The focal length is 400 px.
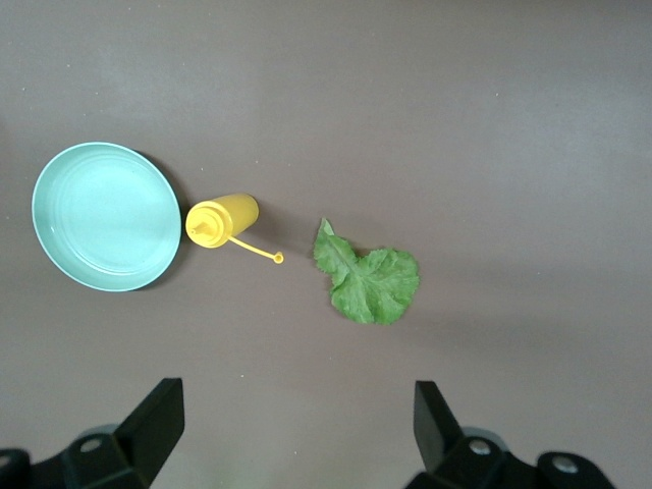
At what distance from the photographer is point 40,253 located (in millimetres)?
554

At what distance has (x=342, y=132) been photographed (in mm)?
509

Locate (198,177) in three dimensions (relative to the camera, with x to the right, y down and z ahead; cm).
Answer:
(-17.4, -9.2, 52.5)

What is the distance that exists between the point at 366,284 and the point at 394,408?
20.3cm

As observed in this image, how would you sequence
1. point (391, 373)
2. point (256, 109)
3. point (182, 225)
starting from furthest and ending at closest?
point (391, 373) → point (182, 225) → point (256, 109)

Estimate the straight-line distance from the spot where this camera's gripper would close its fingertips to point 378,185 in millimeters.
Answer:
391

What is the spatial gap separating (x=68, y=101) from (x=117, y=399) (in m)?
0.435

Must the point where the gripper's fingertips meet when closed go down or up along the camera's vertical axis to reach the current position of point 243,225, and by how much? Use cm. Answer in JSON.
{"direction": "up", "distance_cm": 8.4}

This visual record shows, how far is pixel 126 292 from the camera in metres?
0.563

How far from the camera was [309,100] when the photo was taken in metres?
0.501

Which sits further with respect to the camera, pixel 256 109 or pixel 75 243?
pixel 75 243

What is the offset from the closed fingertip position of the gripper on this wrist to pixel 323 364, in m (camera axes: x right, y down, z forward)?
(0.003, 0.113, 0.413)

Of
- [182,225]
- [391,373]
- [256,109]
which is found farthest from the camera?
[391,373]

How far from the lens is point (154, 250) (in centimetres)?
54.0

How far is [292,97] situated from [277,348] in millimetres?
348

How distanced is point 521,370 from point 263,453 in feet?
1.348

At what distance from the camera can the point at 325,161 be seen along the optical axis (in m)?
0.517

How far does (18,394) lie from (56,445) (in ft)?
0.329

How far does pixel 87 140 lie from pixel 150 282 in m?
0.207

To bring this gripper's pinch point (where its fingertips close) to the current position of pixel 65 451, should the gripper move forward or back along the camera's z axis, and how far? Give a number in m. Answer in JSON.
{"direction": "back", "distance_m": 0.060}

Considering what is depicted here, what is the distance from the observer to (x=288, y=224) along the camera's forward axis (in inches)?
21.08

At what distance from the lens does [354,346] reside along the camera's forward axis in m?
0.570

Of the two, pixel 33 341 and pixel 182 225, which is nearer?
pixel 182 225

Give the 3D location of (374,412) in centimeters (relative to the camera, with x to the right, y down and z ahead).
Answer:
(6.9, 25.0, 59.1)

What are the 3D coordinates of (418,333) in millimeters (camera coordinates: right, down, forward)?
(128, 125, 562)

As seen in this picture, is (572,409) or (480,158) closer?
(480,158)

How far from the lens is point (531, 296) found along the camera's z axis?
0.546 metres
